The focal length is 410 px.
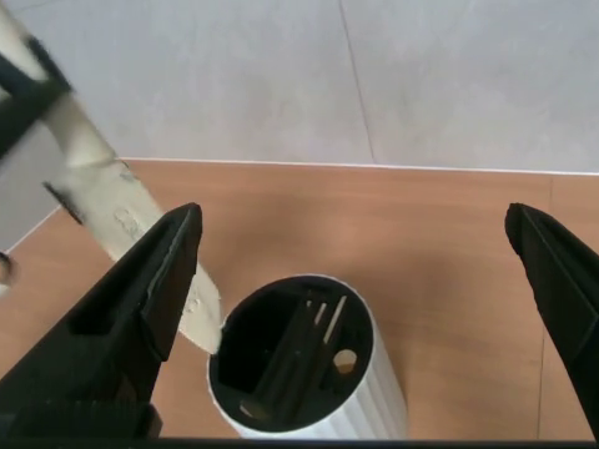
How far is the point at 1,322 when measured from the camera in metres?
0.855

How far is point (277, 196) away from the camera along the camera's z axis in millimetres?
875

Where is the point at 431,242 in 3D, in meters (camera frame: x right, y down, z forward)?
(0.211, 0.029, 0.636)

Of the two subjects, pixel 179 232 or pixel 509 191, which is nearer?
pixel 179 232

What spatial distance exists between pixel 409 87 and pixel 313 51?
0.551 feet

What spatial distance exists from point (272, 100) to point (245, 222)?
24.9 centimetres

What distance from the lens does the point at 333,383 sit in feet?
1.024

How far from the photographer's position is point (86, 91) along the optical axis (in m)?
1.000

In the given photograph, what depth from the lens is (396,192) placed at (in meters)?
0.749

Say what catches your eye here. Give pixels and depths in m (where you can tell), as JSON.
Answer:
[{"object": "holder", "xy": [302, 373], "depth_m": 0.325}, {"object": "knife blade", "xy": [116, 205]}]

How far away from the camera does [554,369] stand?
17.19 inches

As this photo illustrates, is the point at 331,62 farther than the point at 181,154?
No

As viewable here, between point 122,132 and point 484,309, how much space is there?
37.29 inches

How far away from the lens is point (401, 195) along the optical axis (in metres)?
0.741

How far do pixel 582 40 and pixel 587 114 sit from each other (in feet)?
0.360

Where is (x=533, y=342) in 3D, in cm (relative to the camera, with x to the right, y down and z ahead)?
(28.2, 14.3, 46.8)

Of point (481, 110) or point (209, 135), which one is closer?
point (481, 110)

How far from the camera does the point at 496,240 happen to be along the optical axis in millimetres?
597
